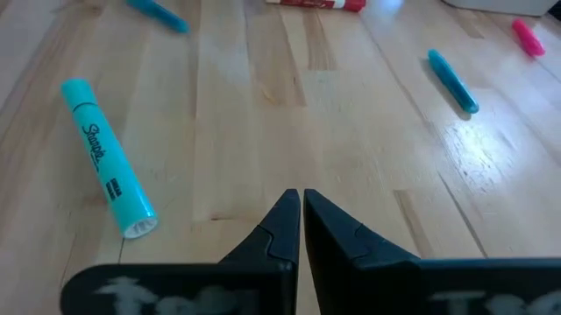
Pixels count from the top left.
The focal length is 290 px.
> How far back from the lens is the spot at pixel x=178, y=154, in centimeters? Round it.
~19 centimeters
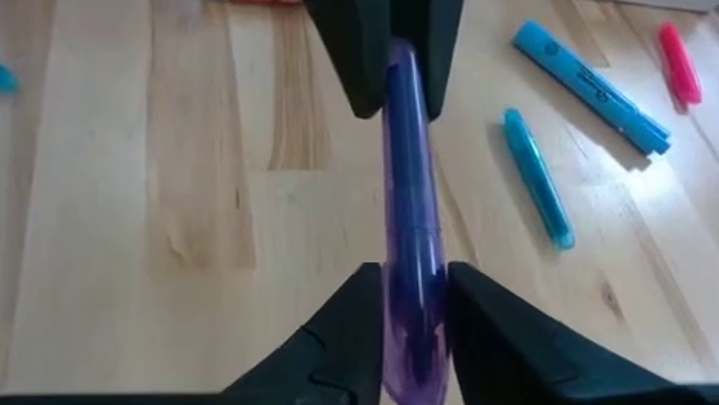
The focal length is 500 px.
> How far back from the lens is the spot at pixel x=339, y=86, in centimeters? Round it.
~28 centimeters
